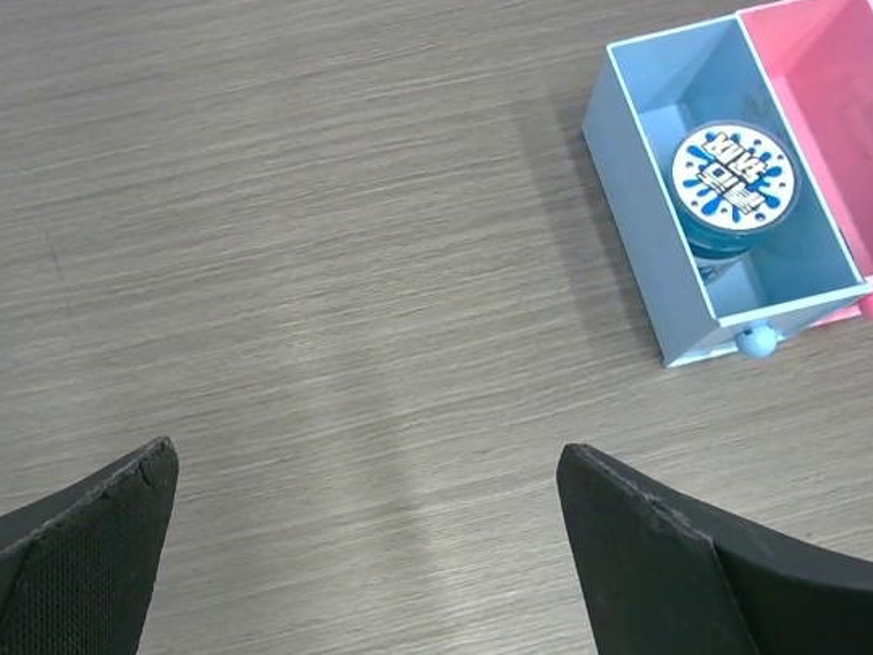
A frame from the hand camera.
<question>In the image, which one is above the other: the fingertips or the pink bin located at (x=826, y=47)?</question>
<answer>In the image, the pink bin located at (x=826, y=47) is above the fingertips.</answer>
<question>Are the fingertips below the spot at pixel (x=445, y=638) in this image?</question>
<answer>No.</answer>
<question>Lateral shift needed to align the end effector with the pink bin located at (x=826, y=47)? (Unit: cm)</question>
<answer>26.5cm right, more or less.</answer>
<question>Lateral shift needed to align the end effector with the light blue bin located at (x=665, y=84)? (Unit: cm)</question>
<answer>17.5cm right, more or less.</answer>
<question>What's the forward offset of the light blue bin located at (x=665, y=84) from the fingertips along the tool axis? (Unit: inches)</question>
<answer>Around 11.7in forward.</answer>
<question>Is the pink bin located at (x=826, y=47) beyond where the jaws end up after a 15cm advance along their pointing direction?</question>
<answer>Yes.</answer>
